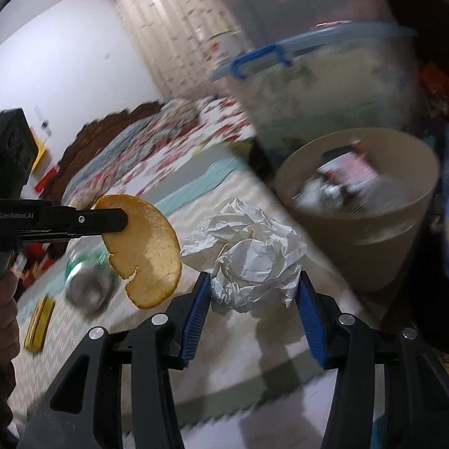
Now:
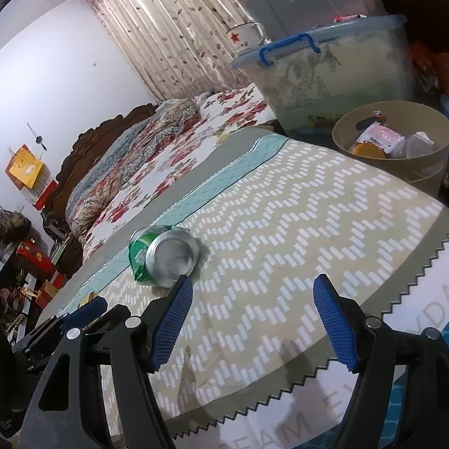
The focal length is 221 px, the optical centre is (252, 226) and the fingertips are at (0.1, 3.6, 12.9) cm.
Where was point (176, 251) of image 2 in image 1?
[86, 285]
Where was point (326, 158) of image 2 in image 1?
[250, 203]
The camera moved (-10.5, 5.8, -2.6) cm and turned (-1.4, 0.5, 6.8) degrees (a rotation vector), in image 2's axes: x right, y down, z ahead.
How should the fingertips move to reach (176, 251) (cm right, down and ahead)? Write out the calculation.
Match in image 1: (86, 285)
Lens distortion: too large to triangulate
Depth by eye ≈ 23.3 cm
Right of the camera ≈ -8.4 cm
Down from the camera ≈ 2.7 cm
From the fingertips = (right, down, depth) - fingertips = (-8.4, 2.7, 23.3) - (0.1, 3.6, 12.9) = (-8.5, -0.9, 10.4) cm
Would closing now pinch that exact spot? no
